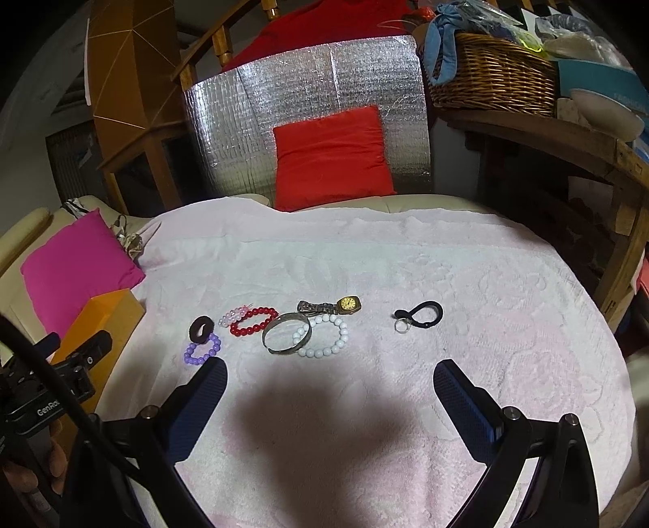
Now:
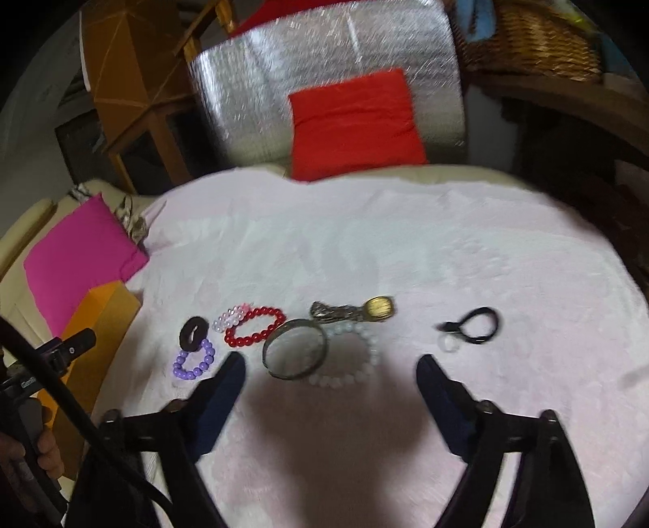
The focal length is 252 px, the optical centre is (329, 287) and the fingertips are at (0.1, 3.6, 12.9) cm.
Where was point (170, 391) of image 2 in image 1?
[183, 374]
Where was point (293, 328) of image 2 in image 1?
[284, 321]
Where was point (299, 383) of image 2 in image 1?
[290, 355]
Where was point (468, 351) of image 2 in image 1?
[416, 332]
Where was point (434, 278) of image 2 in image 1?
[391, 283]
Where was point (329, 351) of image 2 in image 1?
[312, 334]
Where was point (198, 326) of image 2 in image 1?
[206, 323]
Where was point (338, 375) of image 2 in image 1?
[319, 349]
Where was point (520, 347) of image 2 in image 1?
[459, 328]
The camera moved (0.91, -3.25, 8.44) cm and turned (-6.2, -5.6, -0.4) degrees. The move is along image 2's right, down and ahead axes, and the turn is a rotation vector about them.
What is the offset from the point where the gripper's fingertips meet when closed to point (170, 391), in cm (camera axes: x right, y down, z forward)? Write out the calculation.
Same point in image 1: (183, 374)
Lens distortion: too large to triangulate
Depth ≈ 22.1 cm
Right of the camera ≈ -17.6 cm
Down from the camera ≈ 11.5 cm
From the fingertips = (right, down, depth) − fingertips = (-17.6, 11.5, 22.1) − (0.1, 3.6, 12.9) = (-17.7, 7.9, 9.2) cm
Between the fingers? no
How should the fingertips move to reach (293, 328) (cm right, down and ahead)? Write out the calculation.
Same point in image 1: (284, 321)
Lens distortion: small
With the camera's turn undone = (284, 321) rotated by (6.2, 5.6, 0.4) degrees = (309, 293)
Parallax in y = 293 − 328 = -35 px
Pixels from centre = 293 − 287 = 6 px
Depth = (focal length × move down − pixels from centre × move ahead) ÷ parallax = (252 × (-3.25) − 6 × 8.44) ÷ (-35) = (-819 − 50.64) ÷ (-35) = -869.64 ÷ (-35) = 24.8 cm
Right of the camera = (x − centre x) × depth ÷ focal length = (293 − 329) × 24.8 ÷ 252 = -3.5 cm
Down from the camera = (y − centre y) × depth ÷ focal length = (328 − 287) × 24.8 ÷ 252 = 4.0 cm
From the fingertips = (right, down, depth) − fingertips = (-3.5, 4.0, 24.8) − (0.1, 3.6, 12.9) = (-3.6, 0.4, 11.9) cm
Between the fingers? no
